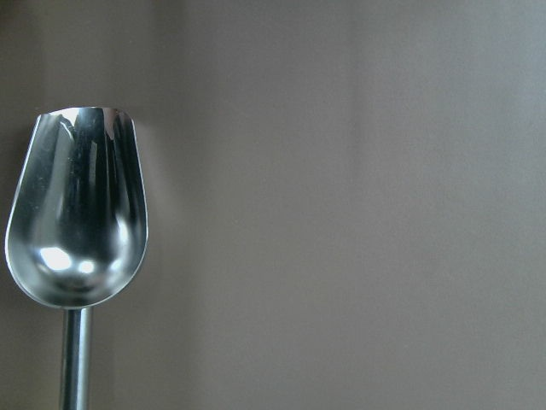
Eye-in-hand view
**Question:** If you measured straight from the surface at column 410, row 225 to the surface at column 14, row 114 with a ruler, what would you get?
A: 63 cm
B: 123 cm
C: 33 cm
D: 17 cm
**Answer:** C

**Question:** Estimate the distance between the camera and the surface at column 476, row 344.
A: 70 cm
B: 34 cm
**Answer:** B

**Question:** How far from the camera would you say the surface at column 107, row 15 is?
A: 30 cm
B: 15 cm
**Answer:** A

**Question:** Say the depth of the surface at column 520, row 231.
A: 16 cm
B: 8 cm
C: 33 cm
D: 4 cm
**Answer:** C

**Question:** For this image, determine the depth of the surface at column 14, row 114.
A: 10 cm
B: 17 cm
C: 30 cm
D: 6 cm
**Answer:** C

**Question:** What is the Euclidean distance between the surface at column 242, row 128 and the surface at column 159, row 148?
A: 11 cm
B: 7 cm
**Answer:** B

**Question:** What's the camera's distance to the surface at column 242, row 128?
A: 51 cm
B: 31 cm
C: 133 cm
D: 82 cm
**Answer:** B

